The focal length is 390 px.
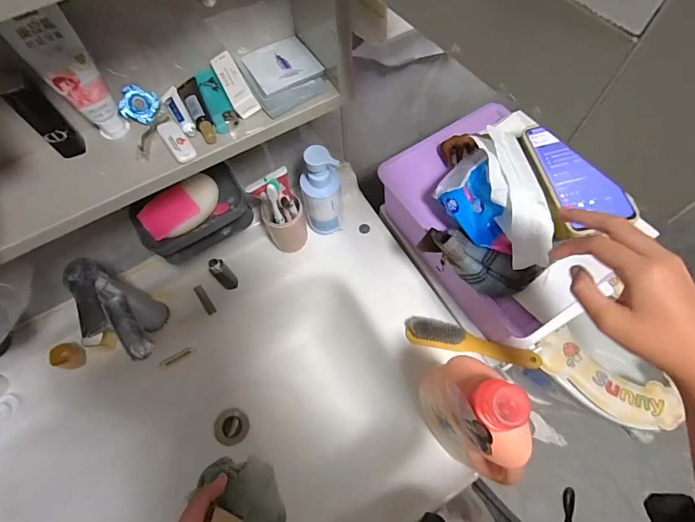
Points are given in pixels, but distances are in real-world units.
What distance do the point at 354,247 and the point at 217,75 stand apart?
35.0 centimetres

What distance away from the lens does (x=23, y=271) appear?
1.437 feet

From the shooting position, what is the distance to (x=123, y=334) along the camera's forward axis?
1.525ft

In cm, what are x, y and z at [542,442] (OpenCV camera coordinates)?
(63.0, 58.6, 125.7)

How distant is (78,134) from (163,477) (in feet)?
1.716

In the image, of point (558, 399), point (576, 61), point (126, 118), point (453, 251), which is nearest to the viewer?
point (576, 61)

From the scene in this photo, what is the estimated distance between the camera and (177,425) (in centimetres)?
63.7

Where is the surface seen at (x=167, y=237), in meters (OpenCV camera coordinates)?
(-0.203, -0.027, 0.439)

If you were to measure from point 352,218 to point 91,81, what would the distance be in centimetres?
41.8

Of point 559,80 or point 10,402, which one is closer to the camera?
point 559,80

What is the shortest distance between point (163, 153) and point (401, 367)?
1.378 feet

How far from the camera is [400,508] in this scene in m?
0.516

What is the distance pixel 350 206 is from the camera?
0.675m

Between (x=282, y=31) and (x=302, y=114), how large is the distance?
3.73 inches

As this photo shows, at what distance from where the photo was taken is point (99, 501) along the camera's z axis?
564 millimetres

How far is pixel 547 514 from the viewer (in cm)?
119.6

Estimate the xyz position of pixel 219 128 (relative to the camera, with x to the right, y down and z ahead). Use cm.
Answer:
(-11.9, -12.4, 36.3)

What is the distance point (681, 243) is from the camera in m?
1.193

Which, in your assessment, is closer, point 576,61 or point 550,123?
point 576,61

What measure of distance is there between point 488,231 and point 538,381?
91.5 cm

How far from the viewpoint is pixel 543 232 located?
1.487ft

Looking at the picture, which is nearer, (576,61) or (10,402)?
(576,61)

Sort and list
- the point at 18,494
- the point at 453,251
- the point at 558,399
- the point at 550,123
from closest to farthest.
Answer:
the point at 550,123, the point at 453,251, the point at 18,494, the point at 558,399
